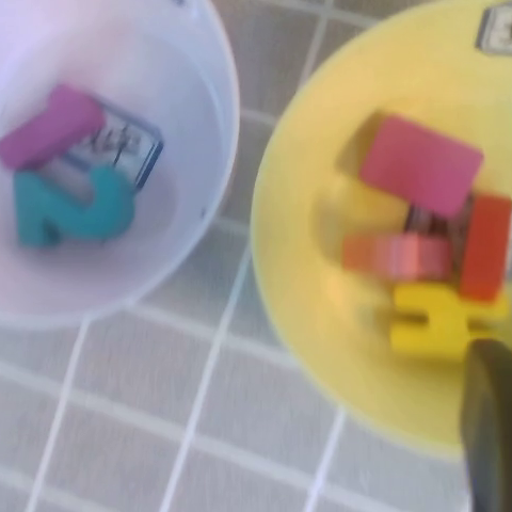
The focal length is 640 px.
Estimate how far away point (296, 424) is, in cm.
22.1
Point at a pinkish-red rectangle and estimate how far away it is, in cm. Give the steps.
Location: (421, 164)
Edge pixels: (371, 146), (470, 187)
Apparent size = sqrt((470 - 371)^2 + (187 - 146)^2) = 107 px
Physical size ≈ 3.2 cm
Distance from the camera = focal length * physical size / apparent size = 640 * 3.2 / 107 = 19.1 cm
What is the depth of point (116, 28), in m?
0.23
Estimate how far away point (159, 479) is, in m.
0.23
